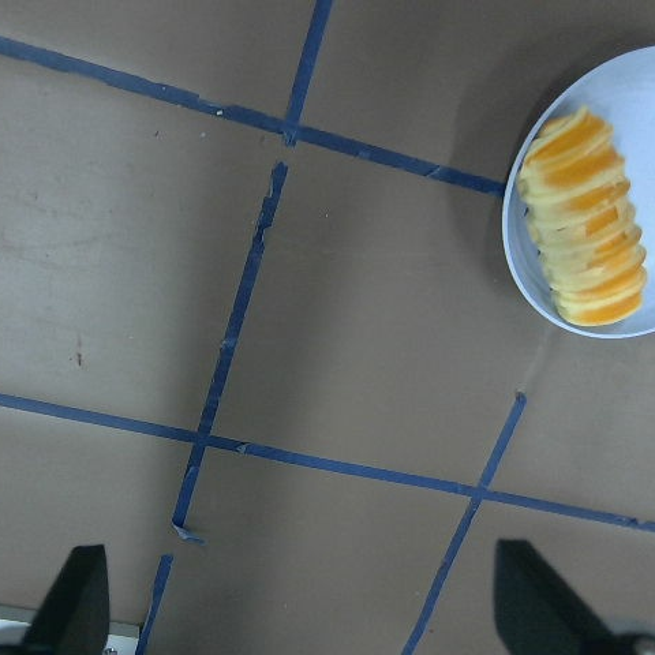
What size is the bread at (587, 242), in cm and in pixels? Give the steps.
Actual span ~ 14.7 cm
Edges: (558, 118), (606, 324)
Span in pixels = sqrt((606 - 558)**2 + (324 - 118)**2) = 212 px
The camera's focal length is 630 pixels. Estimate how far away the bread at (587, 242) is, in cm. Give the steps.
Depth = focal length * actual span / span in pixels = 630 * 14.7 / 212 = 43.7 cm
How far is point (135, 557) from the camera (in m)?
0.52
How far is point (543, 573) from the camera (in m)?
0.13
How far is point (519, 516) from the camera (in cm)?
54.5
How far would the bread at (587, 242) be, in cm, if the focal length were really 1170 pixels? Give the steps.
Depth = focal length * actual span / span in pixels = 1170 * 14.7 / 212 = 81.1 cm
